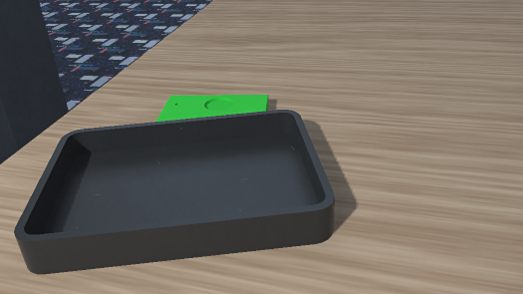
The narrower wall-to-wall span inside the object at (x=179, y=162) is 133 millimeters.
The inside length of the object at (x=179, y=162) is 197 millimeters.
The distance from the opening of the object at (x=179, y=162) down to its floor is 22 millimeters.
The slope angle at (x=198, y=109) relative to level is 1 degree.
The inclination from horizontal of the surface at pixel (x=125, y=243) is 90 degrees.
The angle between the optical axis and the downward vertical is 59 degrees.
